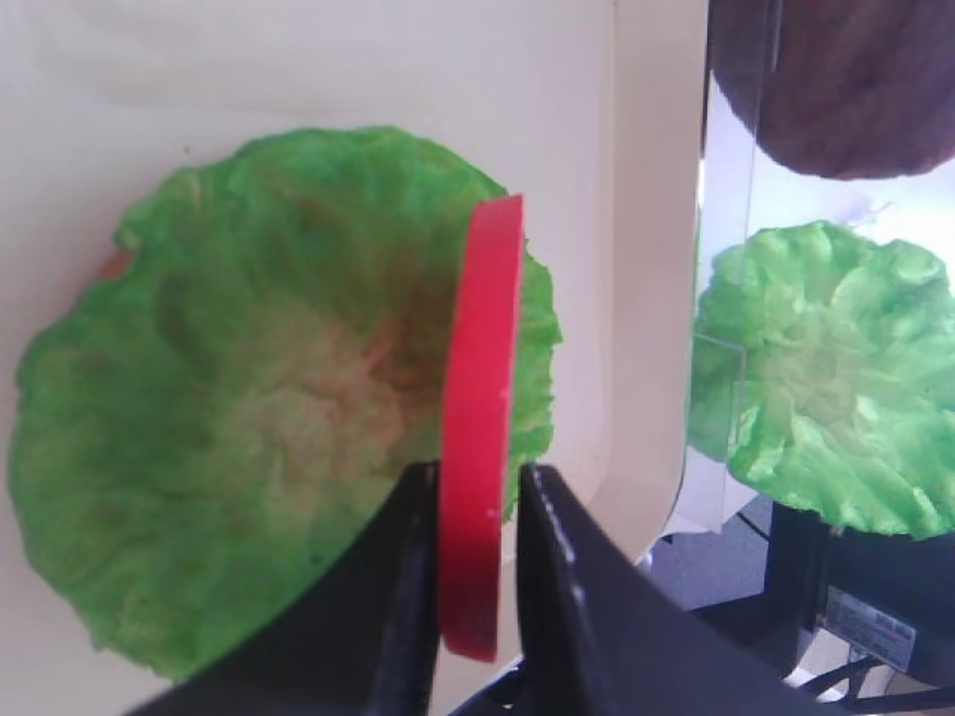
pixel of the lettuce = x=255, y=433
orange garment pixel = No orange garment visible
